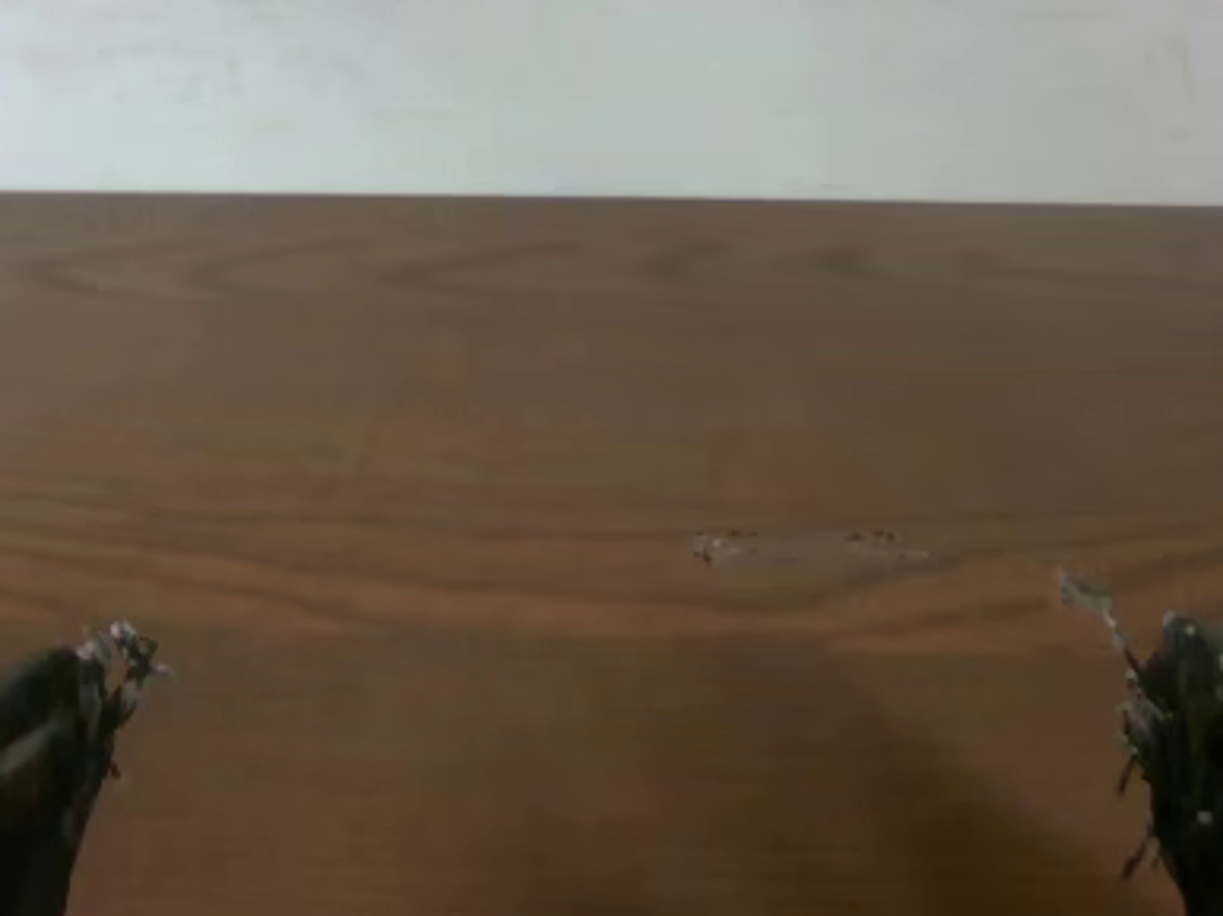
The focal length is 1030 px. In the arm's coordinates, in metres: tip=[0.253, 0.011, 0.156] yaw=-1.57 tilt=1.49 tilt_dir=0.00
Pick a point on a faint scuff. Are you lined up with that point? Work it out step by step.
Faint scuff: at (796, 549)
Spot straight below the gripper: below the picture
Offset right in the picture: about 0.065 m
Offset up in the picture: about 0.214 m
Picture right, in the arm's axes = (cos(yaw), sin(yaw)) = (cos(-1.57), sin(-1.57)) = (0.001, -1.000)
Picture up, in the arm's axes = (-sin(yaw), cos(yaw)) = (1.000, 0.001)
Move = offset right * picture right + offset up * picture up = 0.065 * (0.001, -1.000) + 0.214 * (1.000, 0.001) = (0.214, -0.065) m
Target = tip + move = (0.253, 0.011) + (0.214, -0.065) = (0.467, -0.054) m
Length of the move = sqrt(0.214^2 + (-0.065)^2) = 0.224 m
Lined up (within 0.02 m)? 0.224 >= 0.02, so no
